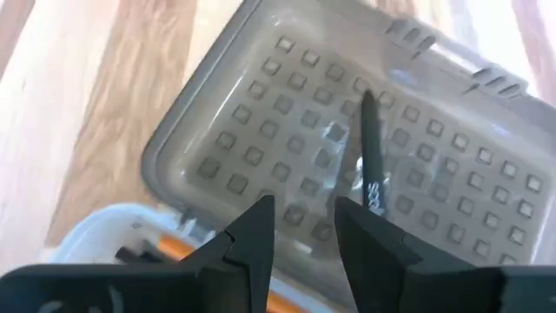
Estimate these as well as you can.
Input: What's the camera's distance to the thin black pen?
Output: approx. 6.0 inches
Input: left or right of the jaws: the thin black pen
Output: right
